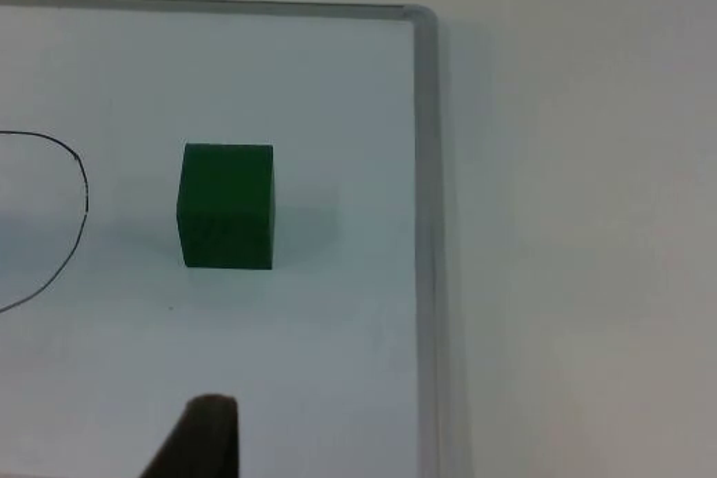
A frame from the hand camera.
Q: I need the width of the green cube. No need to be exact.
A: 5 centimeters
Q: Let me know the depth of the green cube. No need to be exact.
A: 43 centimeters
